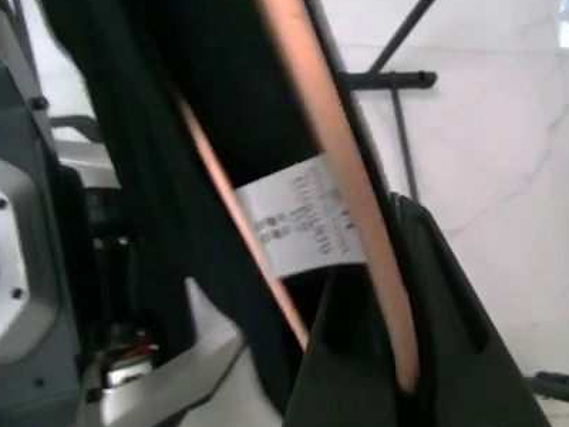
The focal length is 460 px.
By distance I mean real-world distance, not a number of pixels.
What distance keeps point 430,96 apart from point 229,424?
0.966m

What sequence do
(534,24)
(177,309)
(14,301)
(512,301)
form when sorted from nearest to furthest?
(14,301) < (177,309) < (512,301) < (534,24)

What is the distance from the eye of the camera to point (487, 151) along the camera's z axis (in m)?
1.244

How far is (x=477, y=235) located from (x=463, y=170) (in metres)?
0.184

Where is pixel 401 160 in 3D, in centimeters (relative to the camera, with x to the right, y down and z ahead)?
(30.9, -14.0, 118.9)

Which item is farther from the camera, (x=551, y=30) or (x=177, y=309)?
(x=551, y=30)

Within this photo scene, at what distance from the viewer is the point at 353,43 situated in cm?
122.5

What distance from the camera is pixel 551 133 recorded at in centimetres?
129.5

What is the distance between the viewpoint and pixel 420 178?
1.191 m

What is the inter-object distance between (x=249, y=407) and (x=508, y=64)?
1.184m

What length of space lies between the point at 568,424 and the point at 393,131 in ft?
2.543

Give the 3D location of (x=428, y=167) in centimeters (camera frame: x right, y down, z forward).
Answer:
(38.6, -12.4, 120.2)

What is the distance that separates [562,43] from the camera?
4.482 feet

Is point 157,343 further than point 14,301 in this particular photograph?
Yes

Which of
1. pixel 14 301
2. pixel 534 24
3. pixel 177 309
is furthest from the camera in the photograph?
pixel 534 24

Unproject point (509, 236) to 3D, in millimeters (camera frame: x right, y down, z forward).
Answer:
(624, 65, 1210)

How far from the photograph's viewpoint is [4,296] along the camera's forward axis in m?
0.294

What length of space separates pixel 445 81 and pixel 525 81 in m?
0.277

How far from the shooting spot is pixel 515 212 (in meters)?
1.225

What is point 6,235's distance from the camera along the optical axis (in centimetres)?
29.7

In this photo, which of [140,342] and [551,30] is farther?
[551,30]

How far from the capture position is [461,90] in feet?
4.150

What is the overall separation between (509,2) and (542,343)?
1029mm
